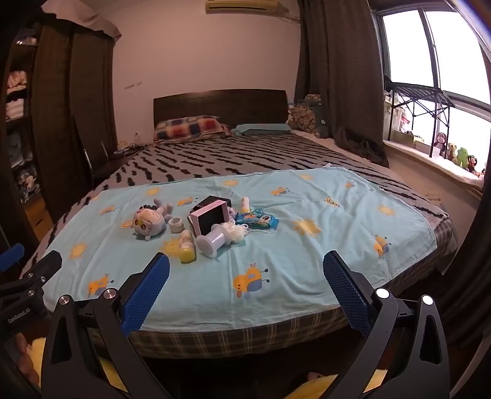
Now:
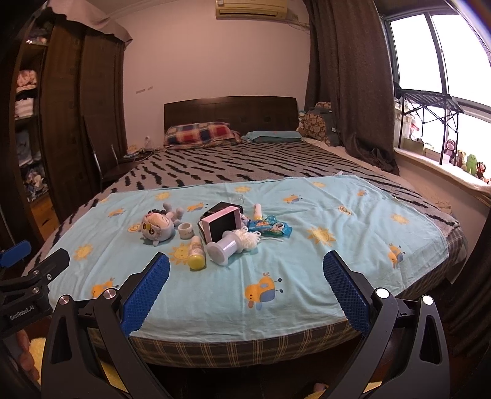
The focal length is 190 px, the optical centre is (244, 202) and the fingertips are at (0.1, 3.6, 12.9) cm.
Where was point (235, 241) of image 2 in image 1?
[223, 234]
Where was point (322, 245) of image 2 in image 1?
[307, 237]
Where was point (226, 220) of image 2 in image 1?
[214, 214]
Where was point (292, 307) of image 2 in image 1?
[278, 296]
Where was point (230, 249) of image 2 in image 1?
[218, 241]
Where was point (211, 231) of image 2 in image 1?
[200, 224]
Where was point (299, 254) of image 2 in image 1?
[286, 245]
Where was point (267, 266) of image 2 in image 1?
[254, 257]
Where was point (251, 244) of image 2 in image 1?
[238, 236]
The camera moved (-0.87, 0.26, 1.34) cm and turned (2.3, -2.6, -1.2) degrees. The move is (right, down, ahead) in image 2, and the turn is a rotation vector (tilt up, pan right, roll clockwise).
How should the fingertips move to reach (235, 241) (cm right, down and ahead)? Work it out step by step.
In image 1: (223, 234)
Lens distortion: small
Corrected for the turn = (223, 234) rotated by (-2.3, 2.6, 1.2) degrees = (231, 241)
Shift in x = 231 - 235 = -4 px, too small to triangulate
Depth ≈ 33.4 cm
Right of the camera ≈ -1.7 cm
Down from the camera ≈ 7.0 cm
Offset = (right, down, depth) - fingertips = (-1.7, 7.0, 33.4) - (0.1, 3.6, 12.9) = (-1.8, 3.4, 20.5) cm
Between the fingers? no
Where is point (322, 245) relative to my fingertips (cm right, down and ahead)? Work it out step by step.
In image 1: (307, 237)
Lens distortion: small
Corrected for the turn = (307, 237) rotated by (-2.3, 2.6, 1.2) degrees = (316, 247)
Shift in x = 316 - 322 = -6 px, too small to triangulate
Depth ≈ 33.6 cm
Right of the camera ≈ 14.9 cm
Down from the camera ≈ 8.3 cm
Offset = (right, down, depth) - fingertips = (14.9, 8.3, 33.6) - (0.1, 3.6, 12.9) = (14.8, 4.7, 20.7) cm
Between the fingers? no
